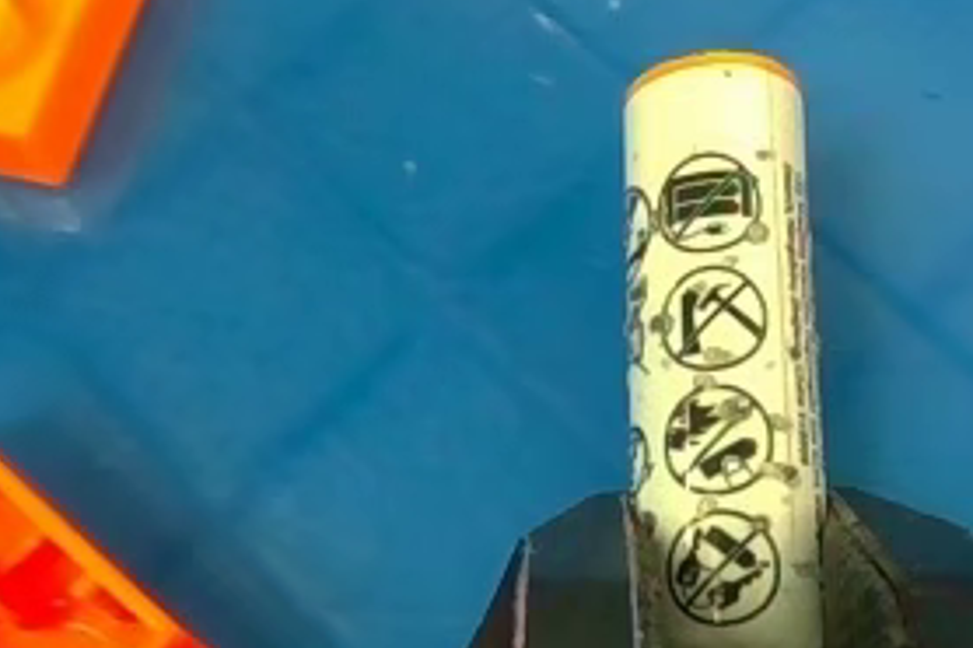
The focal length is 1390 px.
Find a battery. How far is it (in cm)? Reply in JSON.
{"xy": [726, 432], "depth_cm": 9.6}
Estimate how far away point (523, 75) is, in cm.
12.8
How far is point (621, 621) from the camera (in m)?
0.076
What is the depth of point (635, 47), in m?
0.128
